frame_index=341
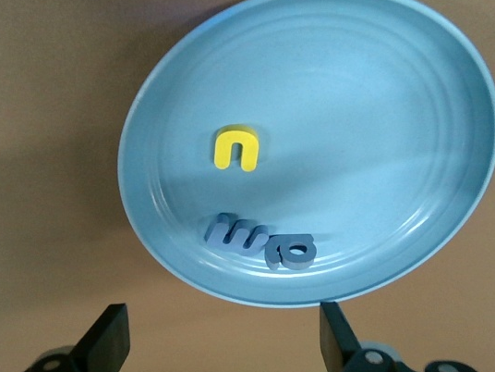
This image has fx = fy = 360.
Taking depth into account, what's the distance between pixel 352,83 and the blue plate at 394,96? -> 2.4 centimeters
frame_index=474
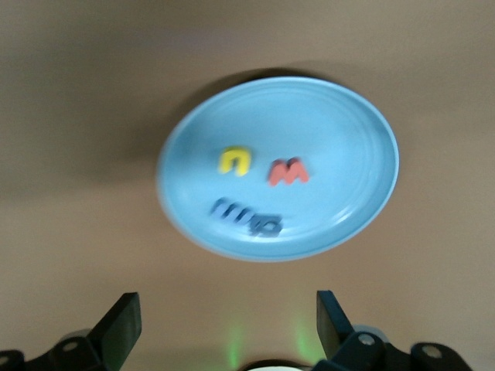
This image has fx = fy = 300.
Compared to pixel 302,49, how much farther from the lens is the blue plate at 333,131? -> 3.9 centimeters
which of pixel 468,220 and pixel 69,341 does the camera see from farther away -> pixel 468,220
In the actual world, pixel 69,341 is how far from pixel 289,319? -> 41.4 centimeters
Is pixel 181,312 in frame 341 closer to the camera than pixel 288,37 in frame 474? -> no
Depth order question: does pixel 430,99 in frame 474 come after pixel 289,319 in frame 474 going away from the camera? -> no
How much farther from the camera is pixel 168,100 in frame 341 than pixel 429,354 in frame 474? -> 8.0 centimeters
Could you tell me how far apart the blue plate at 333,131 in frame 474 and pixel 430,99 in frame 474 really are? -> 7.7 centimeters
